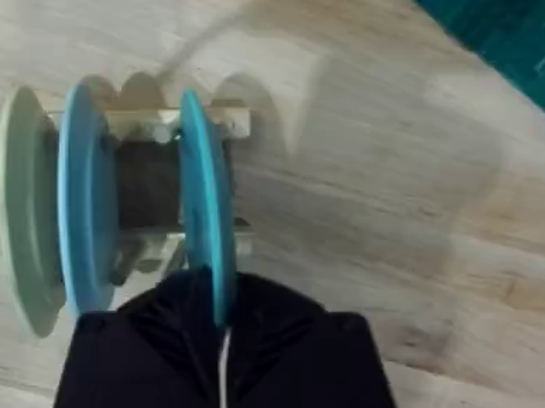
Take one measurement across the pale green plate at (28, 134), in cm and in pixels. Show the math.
Physical size ≈ 10.0 cm
Edges: (24, 88), (35, 332)
Size in pixels = √((35 - 24)² + (332 - 88)²) = 244 px
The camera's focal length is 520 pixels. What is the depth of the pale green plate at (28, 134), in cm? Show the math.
Depth = focal length · physical size / size in pixels = 520 · 10.0 / 244 = 21.3 cm
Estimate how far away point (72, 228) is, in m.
0.185
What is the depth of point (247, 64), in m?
0.278
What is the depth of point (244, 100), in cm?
28.4
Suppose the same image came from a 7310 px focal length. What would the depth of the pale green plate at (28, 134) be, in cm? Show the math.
Depth = focal length · physical size / size in pixels = 7310 · 10.0 / 244 = 299.6 cm
